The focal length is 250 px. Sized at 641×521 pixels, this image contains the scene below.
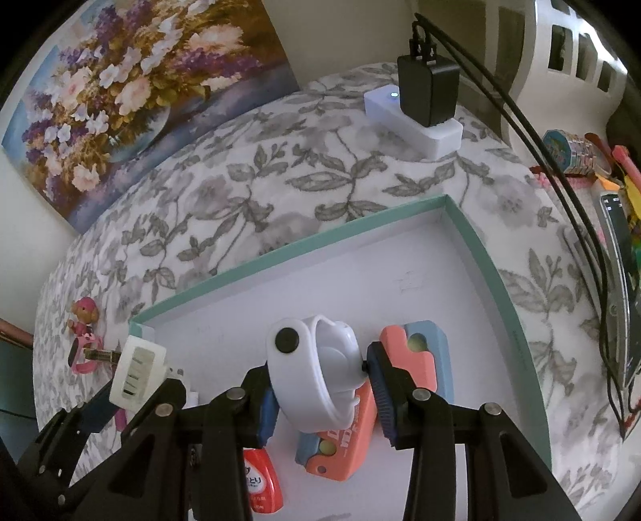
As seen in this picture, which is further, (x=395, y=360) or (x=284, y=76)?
(x=284, y=76)

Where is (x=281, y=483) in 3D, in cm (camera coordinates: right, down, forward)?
(-3.1, 14.6, 13.3)

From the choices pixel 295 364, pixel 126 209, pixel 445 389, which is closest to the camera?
pixel 295 364

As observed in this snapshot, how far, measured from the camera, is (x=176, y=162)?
32.1cm

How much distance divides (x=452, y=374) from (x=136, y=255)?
373mm

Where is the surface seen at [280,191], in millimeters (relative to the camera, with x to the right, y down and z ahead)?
(-44, -89, 228)

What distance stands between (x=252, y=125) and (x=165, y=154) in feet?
0.607

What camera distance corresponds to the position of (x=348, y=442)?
0.388ft

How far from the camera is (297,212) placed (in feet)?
0.702

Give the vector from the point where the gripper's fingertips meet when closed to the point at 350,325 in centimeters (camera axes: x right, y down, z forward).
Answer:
(1.7, -0.7, 3.5)

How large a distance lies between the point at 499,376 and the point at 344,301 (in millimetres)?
124

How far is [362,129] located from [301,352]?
0.254 metres

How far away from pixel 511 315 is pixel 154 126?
20.50 inches

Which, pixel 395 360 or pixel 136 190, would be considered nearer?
pixel 395 360

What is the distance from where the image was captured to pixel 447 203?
154 mm

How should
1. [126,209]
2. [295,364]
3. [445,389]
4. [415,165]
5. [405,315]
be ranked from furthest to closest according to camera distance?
[126,209] → [415,165] → [405,315] → [445,389] → [295,364]

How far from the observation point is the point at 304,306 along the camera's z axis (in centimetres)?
17.7

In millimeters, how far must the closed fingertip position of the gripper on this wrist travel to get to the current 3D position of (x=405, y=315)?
62

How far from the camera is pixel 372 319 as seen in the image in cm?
16.3

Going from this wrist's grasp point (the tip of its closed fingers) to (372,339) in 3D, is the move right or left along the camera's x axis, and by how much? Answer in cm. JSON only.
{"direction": "right", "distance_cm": 3.1}

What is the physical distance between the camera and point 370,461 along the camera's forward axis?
12.8 cm

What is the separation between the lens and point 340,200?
0.208 m

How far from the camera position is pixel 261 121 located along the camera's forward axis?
294 millimetres

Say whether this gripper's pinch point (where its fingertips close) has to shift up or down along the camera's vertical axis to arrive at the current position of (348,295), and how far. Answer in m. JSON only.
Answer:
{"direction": "up", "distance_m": 0.028}

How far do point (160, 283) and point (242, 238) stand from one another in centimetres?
11.4

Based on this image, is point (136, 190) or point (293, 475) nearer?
point (293, 475)

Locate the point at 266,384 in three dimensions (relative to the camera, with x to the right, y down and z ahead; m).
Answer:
(-0.022, 0.038, 0.084)
